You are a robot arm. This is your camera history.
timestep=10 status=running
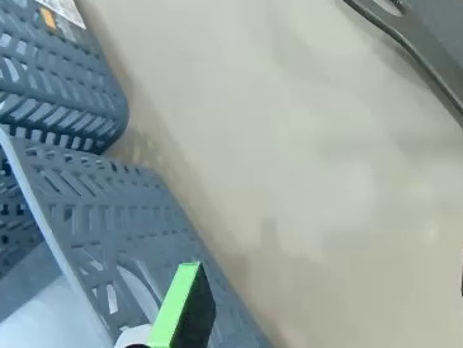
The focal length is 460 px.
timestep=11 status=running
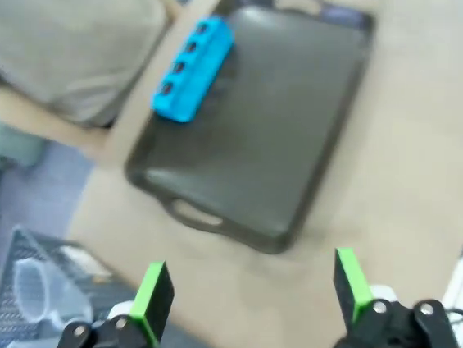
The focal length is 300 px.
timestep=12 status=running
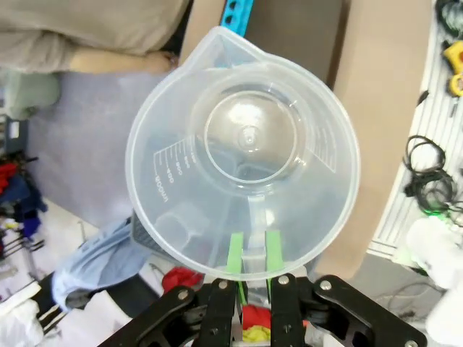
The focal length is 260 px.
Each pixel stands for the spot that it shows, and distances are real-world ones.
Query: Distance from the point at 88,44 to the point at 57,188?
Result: 216.8 centimetres
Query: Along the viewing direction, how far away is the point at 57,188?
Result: 213.7 centimetres
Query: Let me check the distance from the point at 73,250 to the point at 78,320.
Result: 131.8 centimetres
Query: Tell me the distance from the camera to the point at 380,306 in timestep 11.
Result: 8.6 centimetres
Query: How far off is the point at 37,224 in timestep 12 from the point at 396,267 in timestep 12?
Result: 342.6 centimetres
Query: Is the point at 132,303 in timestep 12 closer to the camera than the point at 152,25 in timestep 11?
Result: no
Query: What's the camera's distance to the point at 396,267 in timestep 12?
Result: 150.9 centimetres
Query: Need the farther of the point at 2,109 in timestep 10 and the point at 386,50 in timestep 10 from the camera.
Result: the point at 386,50 in timestep 10
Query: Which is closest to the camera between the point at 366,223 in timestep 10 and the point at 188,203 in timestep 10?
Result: the point at 366,223 in timestep 10
